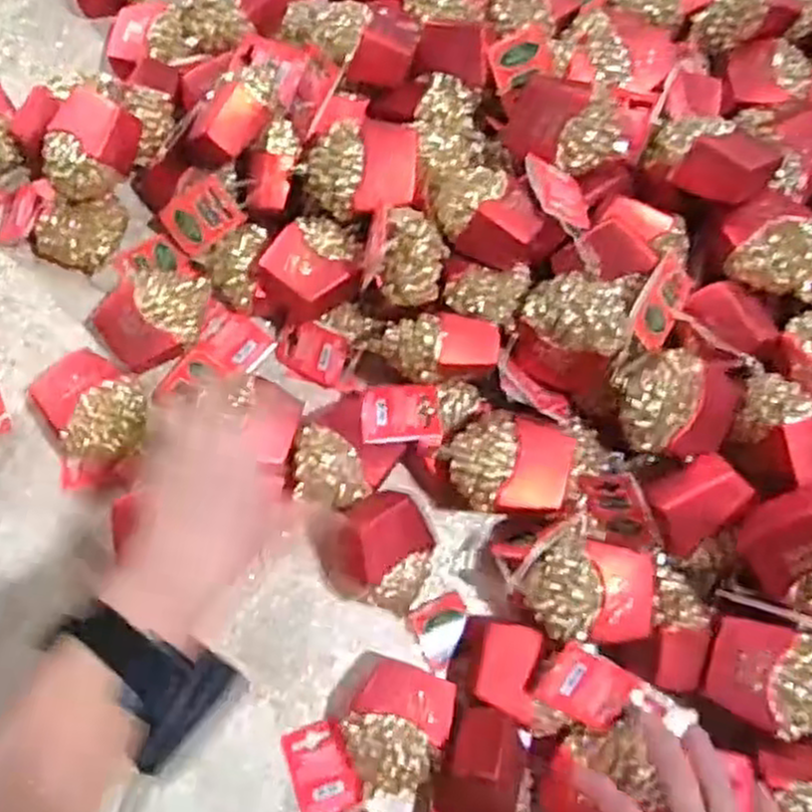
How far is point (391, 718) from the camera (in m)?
0.54
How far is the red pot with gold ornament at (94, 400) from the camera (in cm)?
60.8
